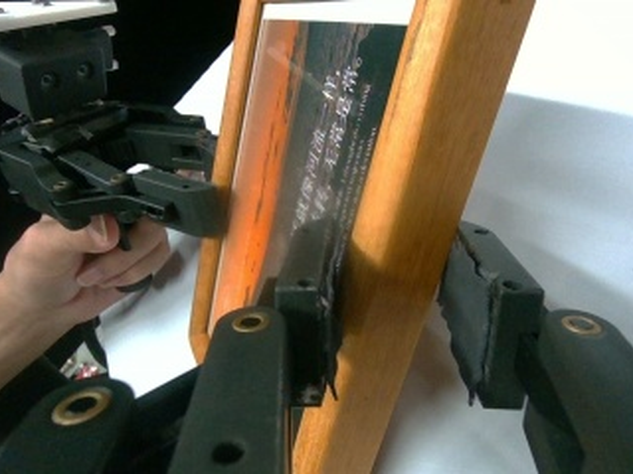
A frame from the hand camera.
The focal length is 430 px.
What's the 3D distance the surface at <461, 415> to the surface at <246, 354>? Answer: 98 mm
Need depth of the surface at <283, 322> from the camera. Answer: 70 mm
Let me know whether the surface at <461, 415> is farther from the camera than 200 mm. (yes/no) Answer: No
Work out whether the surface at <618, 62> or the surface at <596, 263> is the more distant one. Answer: The surface at <618, 62>
